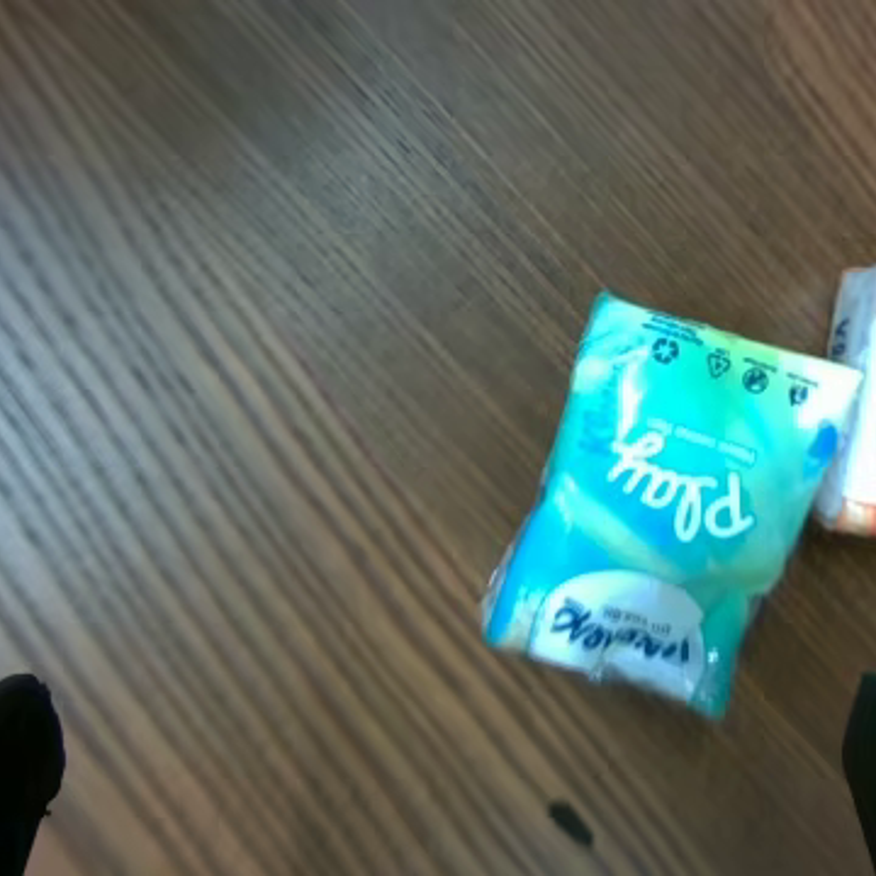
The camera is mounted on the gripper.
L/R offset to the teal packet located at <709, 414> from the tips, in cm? right: 4.6
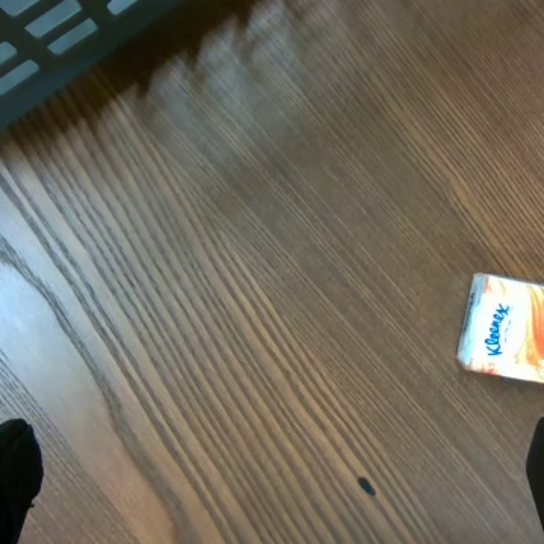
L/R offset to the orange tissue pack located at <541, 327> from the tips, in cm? right: 13.5
